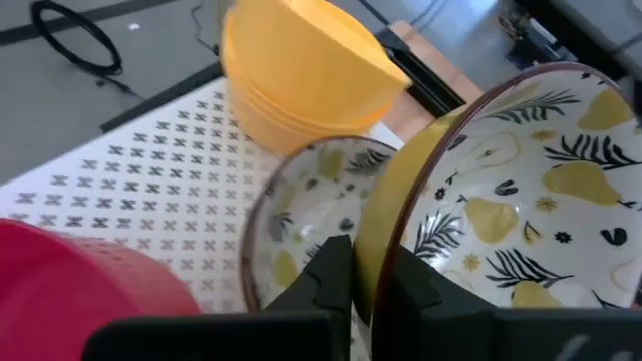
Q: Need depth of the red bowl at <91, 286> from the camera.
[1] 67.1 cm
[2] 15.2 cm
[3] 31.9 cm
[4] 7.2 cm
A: 2
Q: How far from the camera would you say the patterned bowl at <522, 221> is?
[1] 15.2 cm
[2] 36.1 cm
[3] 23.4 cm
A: 1
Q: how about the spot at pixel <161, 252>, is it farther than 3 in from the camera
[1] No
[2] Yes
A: 2
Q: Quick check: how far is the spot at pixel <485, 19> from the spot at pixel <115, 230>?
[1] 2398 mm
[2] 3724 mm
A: 2
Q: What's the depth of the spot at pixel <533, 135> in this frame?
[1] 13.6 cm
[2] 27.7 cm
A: 1
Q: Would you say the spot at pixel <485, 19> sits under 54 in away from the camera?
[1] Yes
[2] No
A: 2
